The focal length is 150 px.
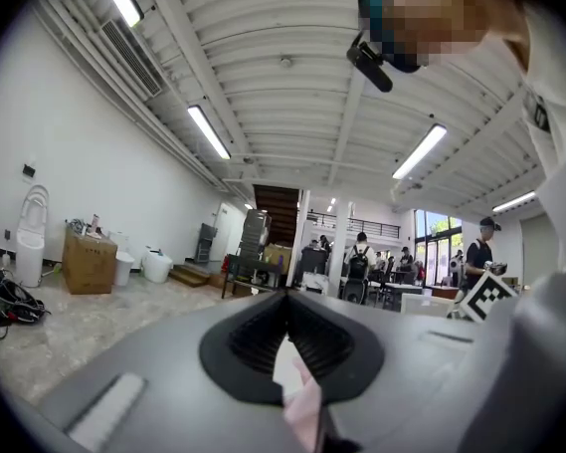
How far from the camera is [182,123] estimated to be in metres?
2.097

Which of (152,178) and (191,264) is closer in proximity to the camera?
(152,178)

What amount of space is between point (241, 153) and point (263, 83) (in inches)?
54.04

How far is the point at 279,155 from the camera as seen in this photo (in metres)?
2.429

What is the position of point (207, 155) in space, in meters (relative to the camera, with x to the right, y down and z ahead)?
(-1.776, -1.630, 3.072)

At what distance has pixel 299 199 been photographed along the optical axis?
4.115 m

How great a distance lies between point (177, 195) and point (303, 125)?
3.033 meters

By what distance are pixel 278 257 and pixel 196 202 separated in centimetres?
262.3

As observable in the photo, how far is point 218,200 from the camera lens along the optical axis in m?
4.650

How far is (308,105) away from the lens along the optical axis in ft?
5.089

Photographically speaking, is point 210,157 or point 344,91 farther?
point 210,157

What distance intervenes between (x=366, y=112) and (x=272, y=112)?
126.5 cm

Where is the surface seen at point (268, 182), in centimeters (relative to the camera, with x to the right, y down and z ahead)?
(-35.5, -103.0, 341.3)

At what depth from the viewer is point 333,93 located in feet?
4.271

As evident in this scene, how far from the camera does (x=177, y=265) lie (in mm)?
3196

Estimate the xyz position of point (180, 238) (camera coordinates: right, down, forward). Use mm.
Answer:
(-2538, 316, 3313)

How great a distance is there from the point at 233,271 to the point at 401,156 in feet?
12.913

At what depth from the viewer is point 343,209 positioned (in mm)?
3130

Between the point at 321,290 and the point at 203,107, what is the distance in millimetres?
3515

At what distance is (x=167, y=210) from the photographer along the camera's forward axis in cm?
280.2

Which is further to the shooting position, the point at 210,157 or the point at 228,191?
the point at 228,191

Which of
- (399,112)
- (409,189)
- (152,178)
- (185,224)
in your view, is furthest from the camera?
(185,224)

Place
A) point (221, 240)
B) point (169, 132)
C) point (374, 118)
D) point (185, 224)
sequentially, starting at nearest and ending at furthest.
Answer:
point (374, 118), point (169, 132), point (185, 224), point (221, 240)
